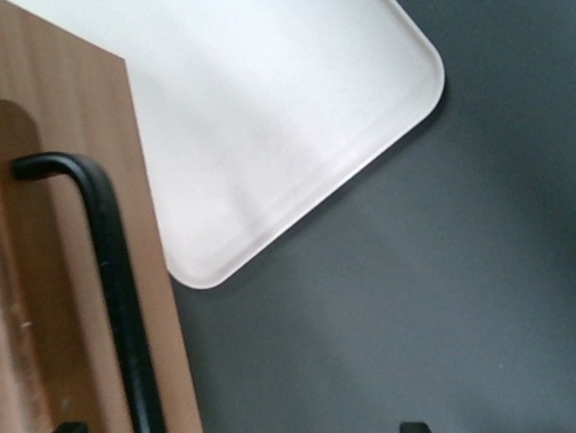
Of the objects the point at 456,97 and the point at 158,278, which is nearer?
the point at 158,278

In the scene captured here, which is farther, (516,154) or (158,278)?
(516,154)

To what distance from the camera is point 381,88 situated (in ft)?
1.328

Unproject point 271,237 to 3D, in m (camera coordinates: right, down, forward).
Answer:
(-0.014, 0.018, 0.429)

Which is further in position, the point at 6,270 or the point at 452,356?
the point at 452,356

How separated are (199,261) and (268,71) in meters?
0.164

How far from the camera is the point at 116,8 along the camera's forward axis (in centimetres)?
45.2

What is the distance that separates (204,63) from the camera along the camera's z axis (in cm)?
43.6

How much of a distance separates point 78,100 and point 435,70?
0.264 meters

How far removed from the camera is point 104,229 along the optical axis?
6.66 inches

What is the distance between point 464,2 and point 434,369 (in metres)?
0.273

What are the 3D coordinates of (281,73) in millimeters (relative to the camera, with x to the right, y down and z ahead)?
(-6, -112, 422)

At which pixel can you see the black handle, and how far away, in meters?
(122, 332), 0.169 meters

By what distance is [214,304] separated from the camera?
0.446 metres

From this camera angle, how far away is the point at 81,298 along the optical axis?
19.8cm

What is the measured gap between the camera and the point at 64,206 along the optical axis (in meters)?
0.199

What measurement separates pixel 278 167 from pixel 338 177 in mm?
49

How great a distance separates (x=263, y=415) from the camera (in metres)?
0.441
